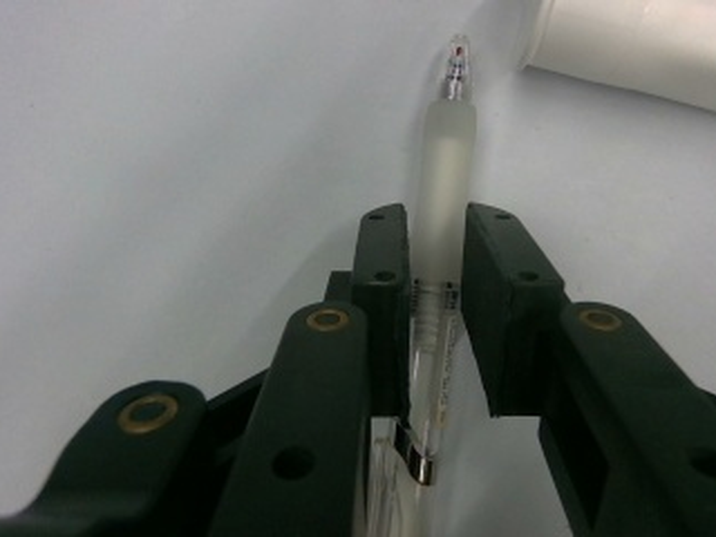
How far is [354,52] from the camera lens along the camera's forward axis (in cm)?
11.8

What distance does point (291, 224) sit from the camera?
11.9 centimetres

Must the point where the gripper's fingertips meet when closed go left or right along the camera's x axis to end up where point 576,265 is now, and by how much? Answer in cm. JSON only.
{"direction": "right", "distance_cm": 3.1}

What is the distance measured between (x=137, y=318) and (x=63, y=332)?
0.02m

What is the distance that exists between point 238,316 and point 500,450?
70 mm

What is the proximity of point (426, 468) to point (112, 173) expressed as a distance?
0.336 ft

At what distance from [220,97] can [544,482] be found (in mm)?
120

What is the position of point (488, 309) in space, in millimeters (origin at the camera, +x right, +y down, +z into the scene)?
(23, 7, 83)

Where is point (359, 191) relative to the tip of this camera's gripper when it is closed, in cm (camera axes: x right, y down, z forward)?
(-1.9, -2.0, 0.7)

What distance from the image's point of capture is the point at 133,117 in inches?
4.94

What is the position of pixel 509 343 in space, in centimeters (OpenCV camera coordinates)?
(2.4, 1.2, 7.6)

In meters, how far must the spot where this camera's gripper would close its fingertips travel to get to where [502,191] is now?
0.03

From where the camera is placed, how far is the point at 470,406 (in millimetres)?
111

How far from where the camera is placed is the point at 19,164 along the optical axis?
0.13 meters

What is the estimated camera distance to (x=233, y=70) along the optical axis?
0.400 feet

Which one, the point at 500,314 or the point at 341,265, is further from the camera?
the point at 341,265

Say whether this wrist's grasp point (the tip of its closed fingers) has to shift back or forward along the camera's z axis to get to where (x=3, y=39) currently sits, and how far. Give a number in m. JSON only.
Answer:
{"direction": "forward", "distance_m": 0.021}

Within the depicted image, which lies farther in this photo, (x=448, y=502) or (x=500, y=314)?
(x=448, y=502)

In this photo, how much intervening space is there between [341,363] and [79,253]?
0.09m

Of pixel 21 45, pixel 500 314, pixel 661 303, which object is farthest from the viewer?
pixel 21 45

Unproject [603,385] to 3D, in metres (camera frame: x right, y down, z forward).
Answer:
(0.031, 0.015, 0.058)

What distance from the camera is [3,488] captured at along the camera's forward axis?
12.8 centimetres

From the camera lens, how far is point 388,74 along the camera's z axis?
0.12 meters

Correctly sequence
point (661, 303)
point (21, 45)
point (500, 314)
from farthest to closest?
point (21, 45) > point (661, 303) > point (500, 314)

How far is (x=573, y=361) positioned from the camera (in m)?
0.07

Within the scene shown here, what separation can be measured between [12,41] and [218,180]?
65mm
